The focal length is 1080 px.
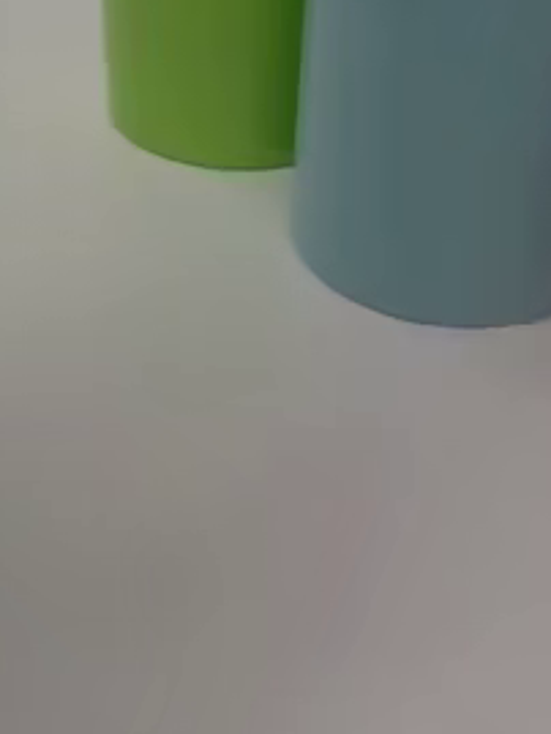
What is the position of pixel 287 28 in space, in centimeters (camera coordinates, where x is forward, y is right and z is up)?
(53.7, 0.6, 17.1)

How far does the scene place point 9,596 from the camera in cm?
35.8

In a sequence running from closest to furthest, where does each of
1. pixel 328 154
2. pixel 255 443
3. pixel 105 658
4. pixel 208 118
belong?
pixel 105 658, pixel 255 443, pixel 328 154, pixel 208 118

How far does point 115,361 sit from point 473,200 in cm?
16.4

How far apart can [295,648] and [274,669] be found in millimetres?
11

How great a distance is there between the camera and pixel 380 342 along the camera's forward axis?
481mm

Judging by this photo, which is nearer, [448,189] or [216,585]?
[216,585]

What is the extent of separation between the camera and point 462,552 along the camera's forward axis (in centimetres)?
39.0

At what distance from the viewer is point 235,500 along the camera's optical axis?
40.0 centimetres

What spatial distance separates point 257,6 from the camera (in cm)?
52.6

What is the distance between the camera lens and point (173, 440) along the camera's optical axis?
42.2cm

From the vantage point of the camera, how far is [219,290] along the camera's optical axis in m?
0.502

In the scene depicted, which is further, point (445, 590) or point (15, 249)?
point (15, 249)

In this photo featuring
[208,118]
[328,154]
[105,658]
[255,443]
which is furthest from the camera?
[208,118]

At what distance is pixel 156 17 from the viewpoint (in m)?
0.542

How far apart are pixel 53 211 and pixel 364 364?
0.616 ft

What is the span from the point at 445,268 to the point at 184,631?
8.03 inches

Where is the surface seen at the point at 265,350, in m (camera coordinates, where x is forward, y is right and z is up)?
(0.470, -0.005, 0.007)

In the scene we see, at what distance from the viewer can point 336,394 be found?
1.477 feet

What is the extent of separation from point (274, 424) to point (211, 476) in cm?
3.9

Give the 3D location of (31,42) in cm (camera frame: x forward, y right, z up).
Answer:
(70.6, -16.4, 21.8)

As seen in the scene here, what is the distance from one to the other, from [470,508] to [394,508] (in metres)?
0.029

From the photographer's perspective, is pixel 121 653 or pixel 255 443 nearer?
pixel 121 653
